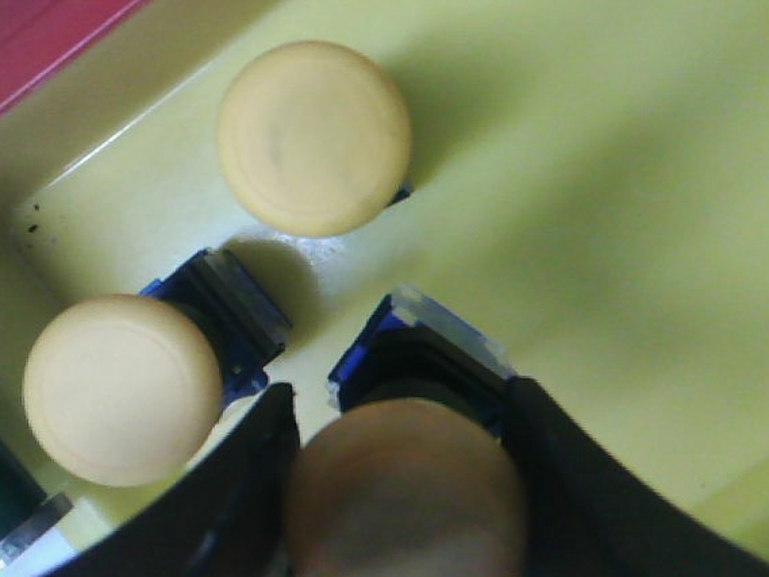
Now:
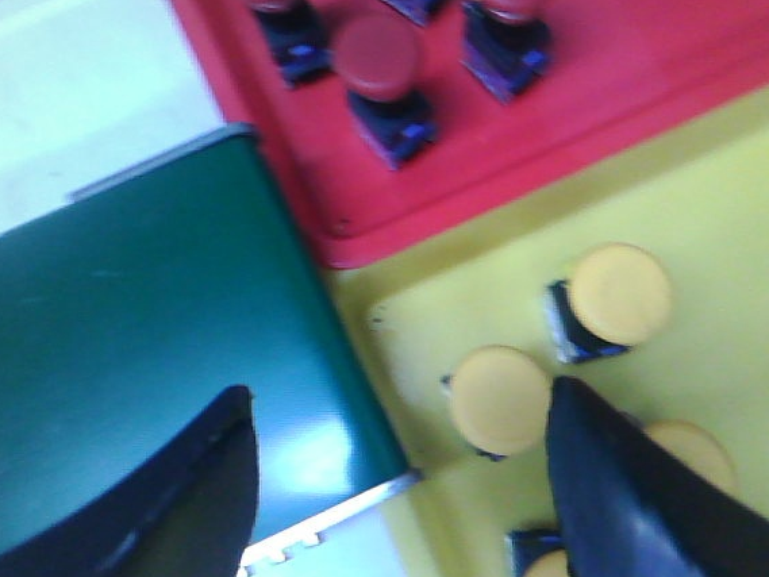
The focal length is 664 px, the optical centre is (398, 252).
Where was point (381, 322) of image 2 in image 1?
[38, 229]
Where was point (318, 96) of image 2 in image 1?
out of view
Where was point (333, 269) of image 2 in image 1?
out of view
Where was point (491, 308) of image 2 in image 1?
[207, 168]
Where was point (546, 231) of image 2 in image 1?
[268, 19]
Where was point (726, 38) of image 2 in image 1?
out of view
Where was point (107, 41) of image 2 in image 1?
out of view
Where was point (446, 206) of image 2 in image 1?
[47, 16]
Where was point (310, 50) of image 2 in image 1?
out of view
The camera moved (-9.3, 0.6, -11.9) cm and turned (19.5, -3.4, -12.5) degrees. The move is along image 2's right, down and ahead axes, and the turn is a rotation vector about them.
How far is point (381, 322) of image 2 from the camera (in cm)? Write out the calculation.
Match in image 1: (38, 229)
Lens distortion: small
Corrected for the turn = (38, 229) rotated by (-19.5, 3.4, 12.5) degrees = (67, 382)
Shift in x = 67 - 381 = -314 px
Pixels from centre = 67 - 398 = -331 px
Depth = (focal length * move right - pixels from centre * move ahead) / shift = (664 * (-9.3) - (-331) * (-11.9)) / (-314) = (-6175.2 - 3938.9) / (-314) = -10114.1 / (-314) = 32.2 cm
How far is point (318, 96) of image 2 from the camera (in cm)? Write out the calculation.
Match in image 1: out of view, so can't triangulate
Depth ~ 35.7 cm
